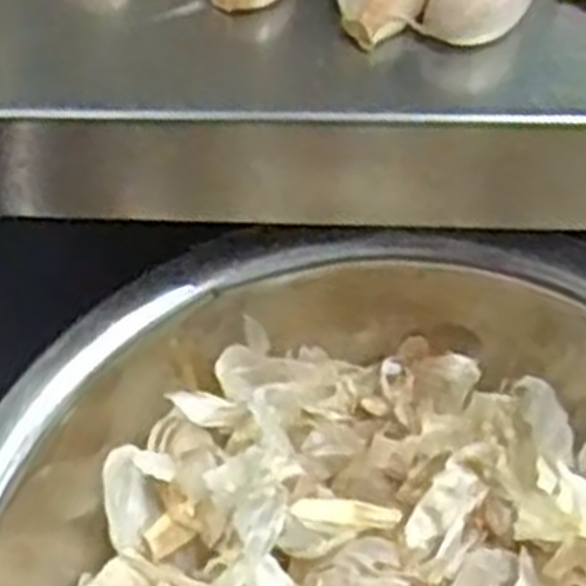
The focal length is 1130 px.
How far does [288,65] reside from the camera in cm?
34.1

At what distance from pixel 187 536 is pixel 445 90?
0.210 m

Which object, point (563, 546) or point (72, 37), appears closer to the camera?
point (72, 37)

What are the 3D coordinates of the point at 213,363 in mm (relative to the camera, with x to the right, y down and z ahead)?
(-32, 29, 457)

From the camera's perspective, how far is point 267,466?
0.416m

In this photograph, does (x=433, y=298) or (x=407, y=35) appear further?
(x=433, y=298)

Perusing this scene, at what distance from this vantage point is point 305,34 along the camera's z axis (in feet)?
1.120

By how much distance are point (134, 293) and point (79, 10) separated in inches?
4.51

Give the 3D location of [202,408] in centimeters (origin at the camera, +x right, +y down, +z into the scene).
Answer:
(-3.5, 4.4, 43.1)

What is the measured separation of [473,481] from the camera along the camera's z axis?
43.8 cm

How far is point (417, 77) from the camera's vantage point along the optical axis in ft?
1.092

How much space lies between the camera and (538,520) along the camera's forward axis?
42.2 cm

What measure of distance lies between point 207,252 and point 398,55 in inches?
5.03

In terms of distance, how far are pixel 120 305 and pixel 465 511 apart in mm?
152

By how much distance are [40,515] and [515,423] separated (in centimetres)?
18.8

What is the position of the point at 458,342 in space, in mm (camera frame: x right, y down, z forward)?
(67, 20, 468)

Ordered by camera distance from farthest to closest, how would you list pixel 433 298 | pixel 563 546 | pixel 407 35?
pixel 433 298
pixel 563 546
pixel 407 35

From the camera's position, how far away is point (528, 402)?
438mm

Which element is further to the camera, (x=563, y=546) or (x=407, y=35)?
(x=563, y=546)

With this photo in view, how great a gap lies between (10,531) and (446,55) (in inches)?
9.23

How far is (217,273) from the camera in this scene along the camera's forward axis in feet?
1.412

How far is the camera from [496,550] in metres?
0.433

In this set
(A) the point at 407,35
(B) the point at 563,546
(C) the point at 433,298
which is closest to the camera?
(A) the point at 407,35
